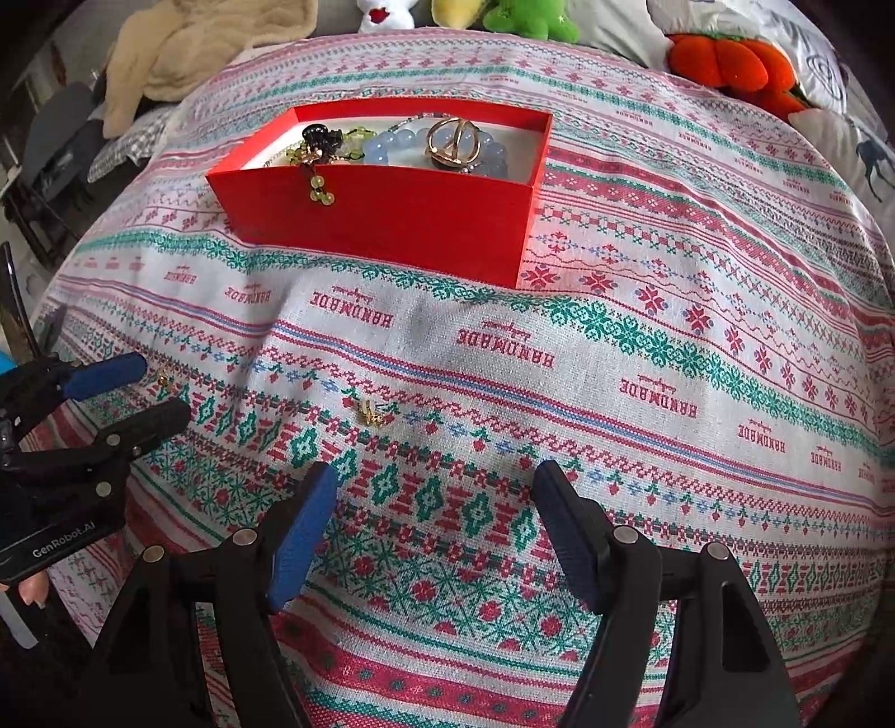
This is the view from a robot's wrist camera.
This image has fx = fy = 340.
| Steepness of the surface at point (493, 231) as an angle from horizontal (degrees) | 86 |
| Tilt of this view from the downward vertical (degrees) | 24 |
